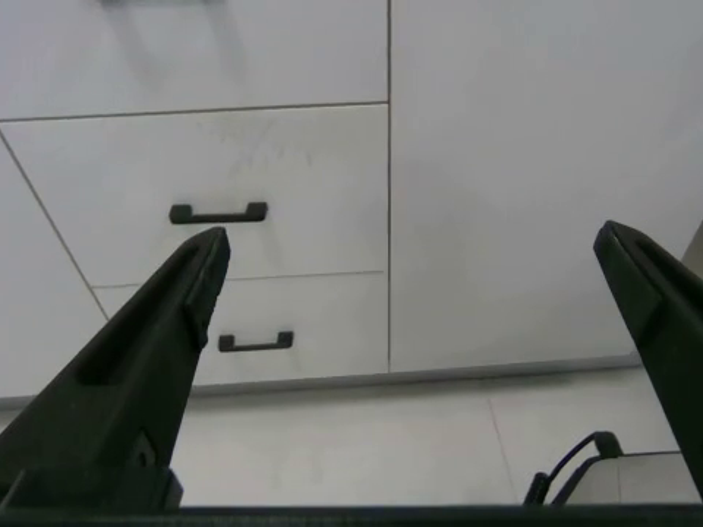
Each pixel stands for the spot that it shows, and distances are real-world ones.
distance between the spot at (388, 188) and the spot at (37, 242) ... 16.2 inches
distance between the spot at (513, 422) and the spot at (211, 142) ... 24.9 inches
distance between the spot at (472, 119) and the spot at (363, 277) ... 9.3 inches
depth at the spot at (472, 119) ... 18.8 inches
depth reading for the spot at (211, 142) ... 19.5 inches
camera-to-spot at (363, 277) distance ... 24.0 inches
